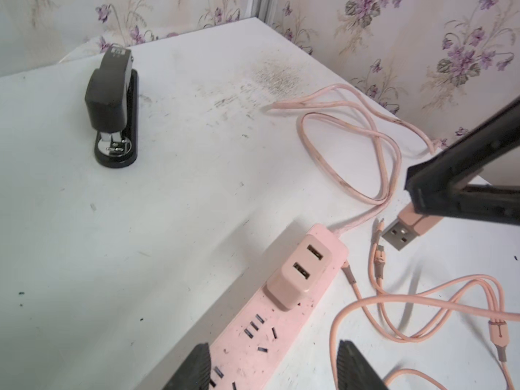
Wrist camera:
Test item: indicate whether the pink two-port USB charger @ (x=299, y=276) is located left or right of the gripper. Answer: Right
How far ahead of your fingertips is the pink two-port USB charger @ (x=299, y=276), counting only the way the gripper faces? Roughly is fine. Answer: 6 cm
